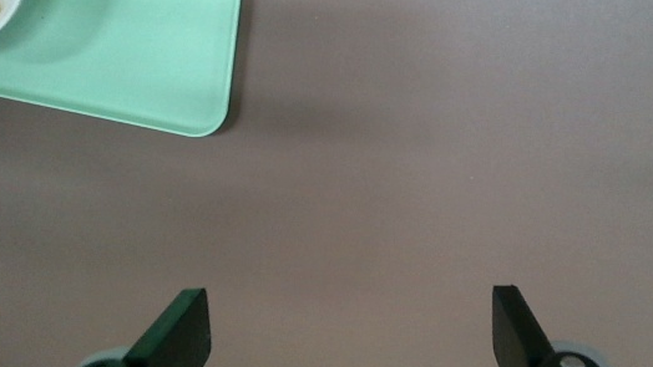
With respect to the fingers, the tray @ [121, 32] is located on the left.
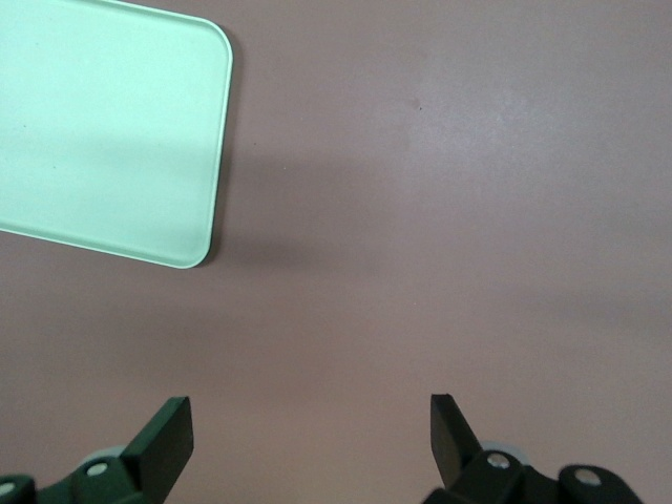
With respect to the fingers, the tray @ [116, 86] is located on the left.
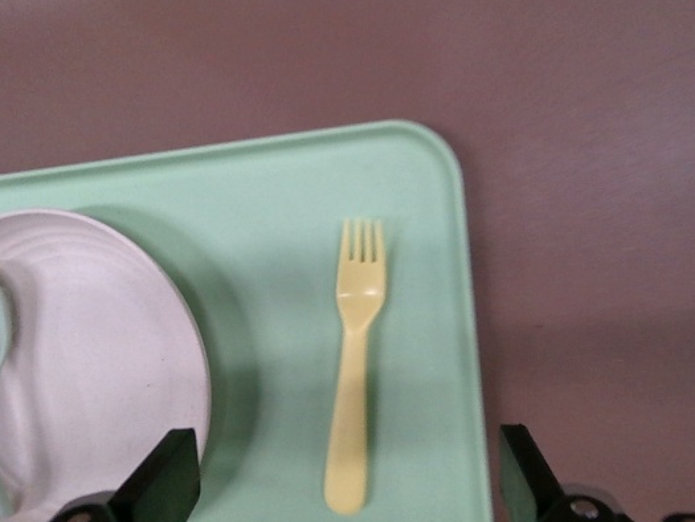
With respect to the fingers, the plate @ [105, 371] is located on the left.
